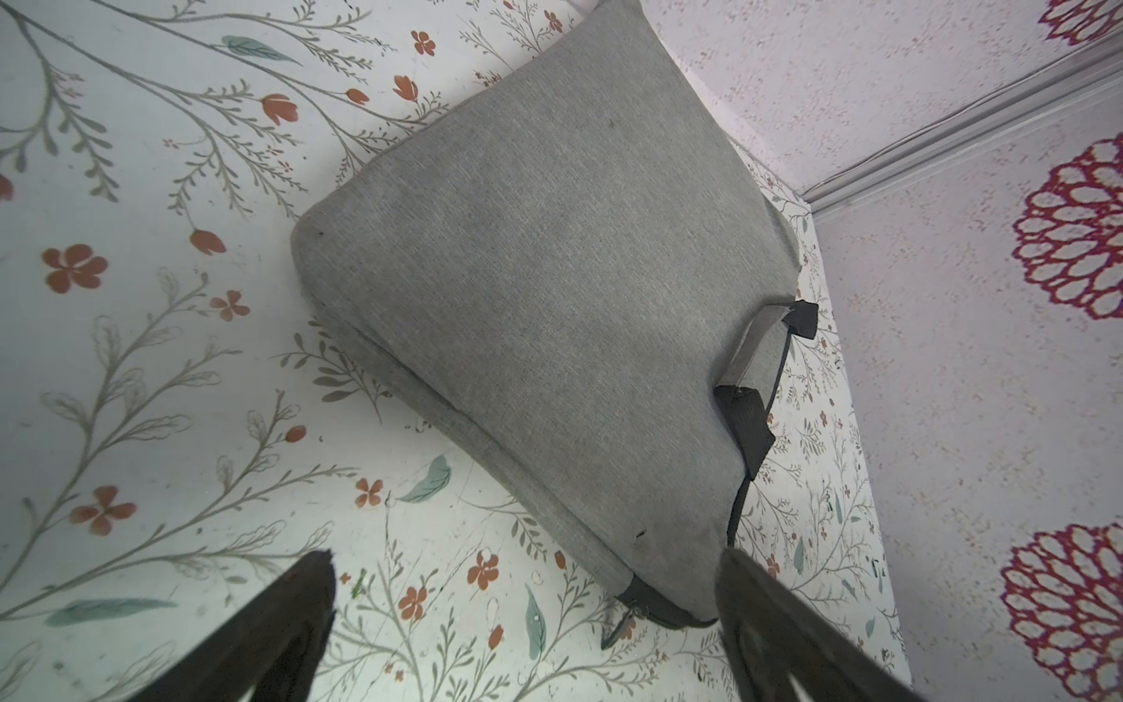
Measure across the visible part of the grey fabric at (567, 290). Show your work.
True span ≈ 26.6 cm
Endpoints: (448, 115), (726, 524)
Span in the image = √((726 - 448)² + (524 - 115)²) = 495 px
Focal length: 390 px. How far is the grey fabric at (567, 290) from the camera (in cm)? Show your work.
Distance = focal length · true span / span in the image = 390 · 26.6 / 495 = 21.0 cm
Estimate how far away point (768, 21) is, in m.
0.405
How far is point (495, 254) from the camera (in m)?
0.188
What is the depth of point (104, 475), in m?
0.125
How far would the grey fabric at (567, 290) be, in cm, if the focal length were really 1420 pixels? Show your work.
Distance = focal length · true span / span in the image = 1420 · 26.6 / 495 = 76.3 cm
